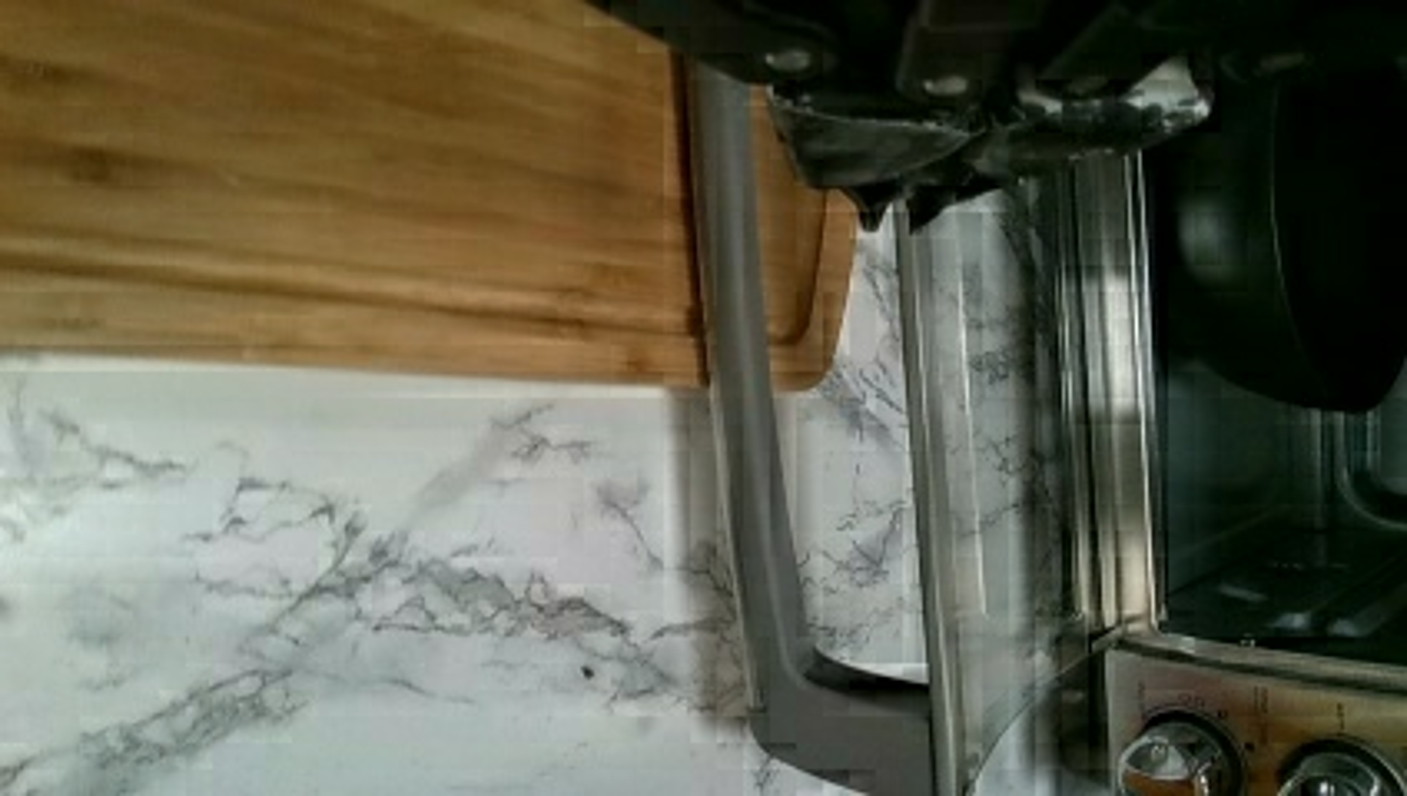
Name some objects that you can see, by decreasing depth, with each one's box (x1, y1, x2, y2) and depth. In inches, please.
silver toaster oven: [690, 66, 1407, 796], 15.9 in
black pot: [1148, 70, 1407, 411], 14.1 in
wooden cutting board: [0, 0, 853, 388], 9.7 in

